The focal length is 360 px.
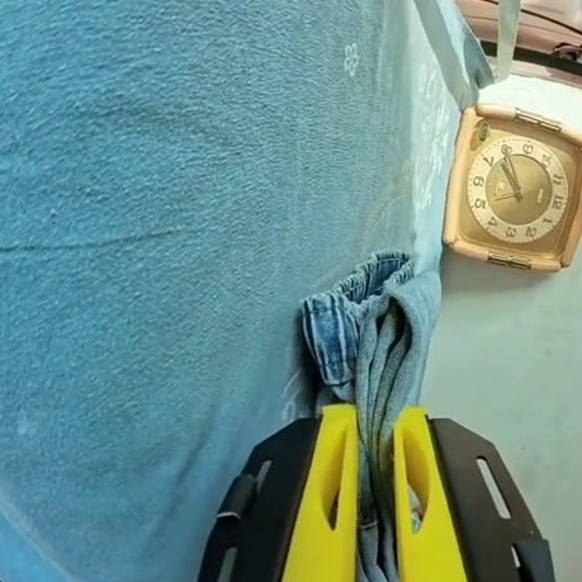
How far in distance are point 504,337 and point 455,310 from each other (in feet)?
0.688

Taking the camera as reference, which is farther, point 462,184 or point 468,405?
point 468,405

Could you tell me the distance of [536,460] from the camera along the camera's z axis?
115.8 centimetres

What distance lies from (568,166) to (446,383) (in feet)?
2.996

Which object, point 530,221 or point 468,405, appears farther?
point 468,405

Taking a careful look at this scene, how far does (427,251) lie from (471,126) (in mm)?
426

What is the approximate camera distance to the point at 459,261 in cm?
117.3

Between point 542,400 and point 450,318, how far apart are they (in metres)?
0.503

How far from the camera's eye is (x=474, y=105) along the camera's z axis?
34.98 inches

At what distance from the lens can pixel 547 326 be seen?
107.0 centimetres

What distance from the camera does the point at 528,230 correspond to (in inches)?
38.66

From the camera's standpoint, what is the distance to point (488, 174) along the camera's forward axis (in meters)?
0.962

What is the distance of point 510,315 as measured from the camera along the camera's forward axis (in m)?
1.126

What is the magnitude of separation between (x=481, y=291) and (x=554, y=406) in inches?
22.24

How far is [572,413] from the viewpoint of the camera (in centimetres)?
106.1

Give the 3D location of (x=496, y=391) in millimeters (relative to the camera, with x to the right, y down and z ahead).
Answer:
(795, 352, 1196)

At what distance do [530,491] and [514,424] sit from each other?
0.400m

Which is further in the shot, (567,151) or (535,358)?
(535,358)

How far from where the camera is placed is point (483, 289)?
1.157 m

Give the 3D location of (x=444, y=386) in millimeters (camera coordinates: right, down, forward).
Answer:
(603, 354, 1288)

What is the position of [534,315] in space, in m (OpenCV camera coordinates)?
(0.847, 0.031, 1.086)
